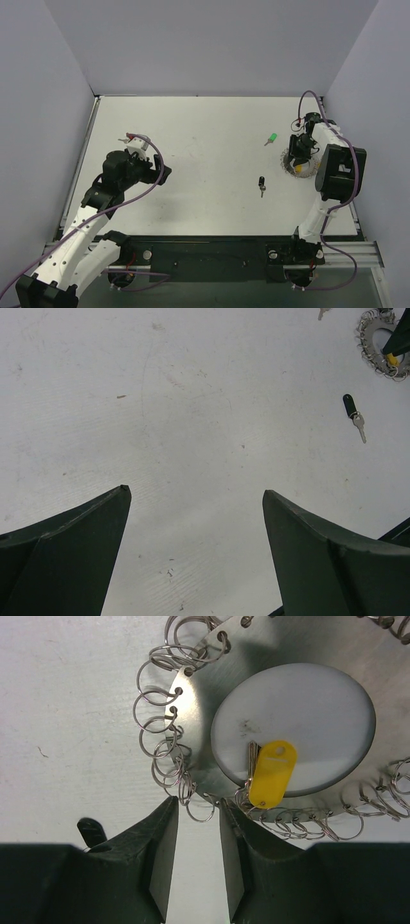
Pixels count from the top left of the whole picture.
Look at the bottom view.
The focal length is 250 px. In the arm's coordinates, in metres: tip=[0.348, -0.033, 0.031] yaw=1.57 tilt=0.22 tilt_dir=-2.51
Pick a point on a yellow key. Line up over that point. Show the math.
Yellow key: at (273, 773)
Where the gripper would land: (203, 774)
Error right in the image ≈ 0.043 m
Error up in the image ≈ 0.009 m
Image right, in the arm's axes = (cos(yaw), sin(yaw)) = (cos(1.57), sin(1.57)) = (0.001, 1.000)
Image up, in the arm's axes = (-sin(yaw), cos(yaw)) = (-1.000, 0.001)
Move = error right × image right + error up × image up = 0.043 × (0.001, 1.000) + 0.009 × (-1.000, 0.001) = (-0.009, 0.043) m
Goal = tip + move = (0.348, -0.033) + (-0.009, 0.043) = (0.339, 0.010) m
Distance to move = √((-0.009)² + 0.043²) = 0.044 m
Lined up already (within 0.02 m)? 0.044 ≥ 0.02, so no
